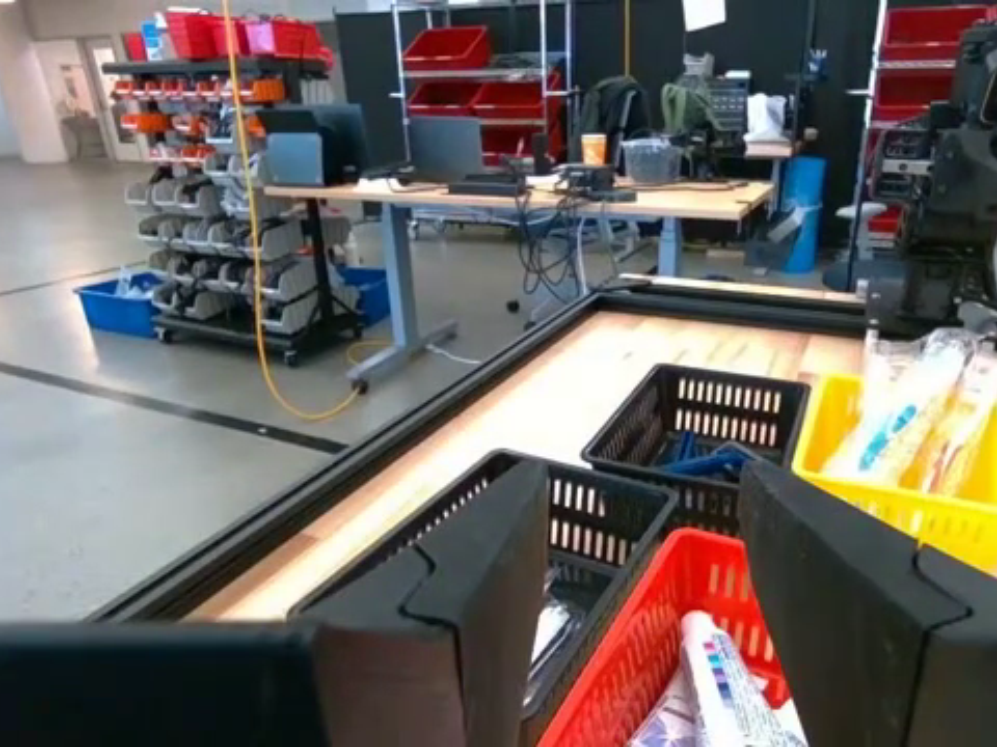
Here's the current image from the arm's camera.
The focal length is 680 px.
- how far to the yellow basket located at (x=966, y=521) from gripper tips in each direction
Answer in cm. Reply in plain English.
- From the current fingertip position, the yellow basket located at (x=966, y=521) is reached by moving 17.3 cm to the right, 11.9 cm down and 18.5 cm forward.
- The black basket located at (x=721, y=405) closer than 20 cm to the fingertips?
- No.
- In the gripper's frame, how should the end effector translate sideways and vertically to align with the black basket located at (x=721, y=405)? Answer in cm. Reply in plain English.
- The sideways and vertical offset from the gripper's axis to the black basket located at (x=721, y=405) is 8.7 cm to the right and 13.0 cm down.
